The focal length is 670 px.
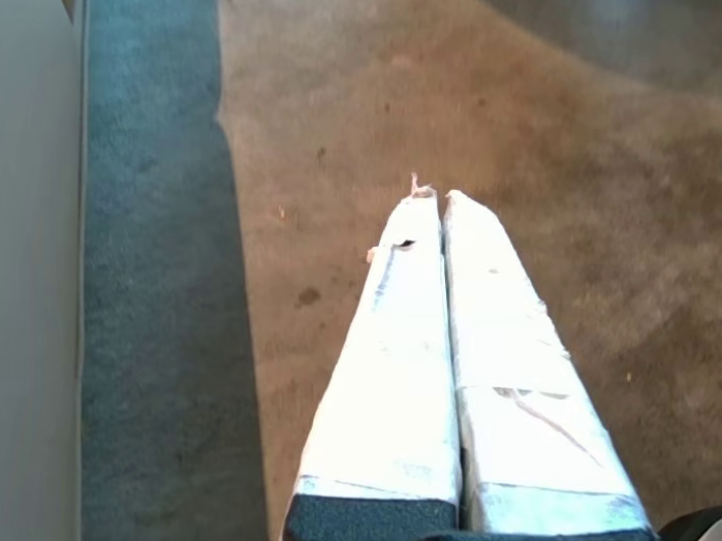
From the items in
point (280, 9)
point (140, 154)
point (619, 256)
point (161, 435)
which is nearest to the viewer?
point (161, 435)

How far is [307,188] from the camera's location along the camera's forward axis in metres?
0.81

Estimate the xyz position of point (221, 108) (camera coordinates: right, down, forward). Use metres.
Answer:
(-0.178, -0.206, 0.856)

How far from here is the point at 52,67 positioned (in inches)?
22.99

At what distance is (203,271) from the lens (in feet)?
2.55

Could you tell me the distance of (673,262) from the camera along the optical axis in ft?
2.51

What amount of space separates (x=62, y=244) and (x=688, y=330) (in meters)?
0.64

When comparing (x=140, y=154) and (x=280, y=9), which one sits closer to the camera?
(x=140, y=154)

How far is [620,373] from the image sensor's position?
2.370 feet

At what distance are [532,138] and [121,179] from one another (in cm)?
51.2

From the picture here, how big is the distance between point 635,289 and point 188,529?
0.55 meters

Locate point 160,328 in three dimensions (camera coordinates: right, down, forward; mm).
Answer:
(-223, 66, 754)

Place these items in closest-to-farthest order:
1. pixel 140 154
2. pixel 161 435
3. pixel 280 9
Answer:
pixel 161 435 → pixel 140 154 → pixel 280 9

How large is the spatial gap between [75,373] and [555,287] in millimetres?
502

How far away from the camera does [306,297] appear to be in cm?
76.4

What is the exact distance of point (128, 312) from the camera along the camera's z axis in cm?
76.2

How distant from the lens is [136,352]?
29.33 inches

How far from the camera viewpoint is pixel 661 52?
870 mm

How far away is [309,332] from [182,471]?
7.63 inches

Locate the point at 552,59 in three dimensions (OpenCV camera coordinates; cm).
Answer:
(25.3, -27.9, 86.9)

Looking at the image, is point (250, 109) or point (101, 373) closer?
point (101, 373)

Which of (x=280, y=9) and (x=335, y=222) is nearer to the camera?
(x=335, y=222)

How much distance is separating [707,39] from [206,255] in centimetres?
71.5
